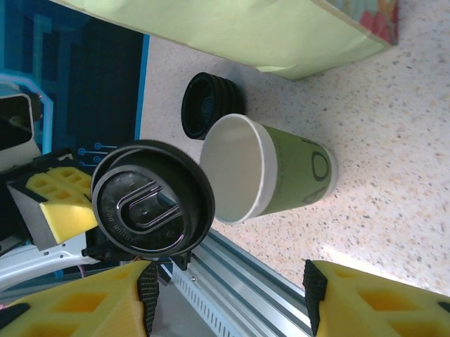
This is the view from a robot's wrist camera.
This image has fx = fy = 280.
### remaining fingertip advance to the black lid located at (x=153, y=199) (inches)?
About 2.9in along the axis.

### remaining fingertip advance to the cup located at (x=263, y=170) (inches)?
About 4.0in along the axis.

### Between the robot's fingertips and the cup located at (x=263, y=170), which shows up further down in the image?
The robot's fingertips are further down in the image.

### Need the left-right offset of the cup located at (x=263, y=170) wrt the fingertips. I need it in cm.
Should be 2.3cm right.

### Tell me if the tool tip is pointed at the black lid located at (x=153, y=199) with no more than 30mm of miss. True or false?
False.

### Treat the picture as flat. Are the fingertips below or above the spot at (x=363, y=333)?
The fingertips appear above the spot at (x=363, y=333) in the picture.

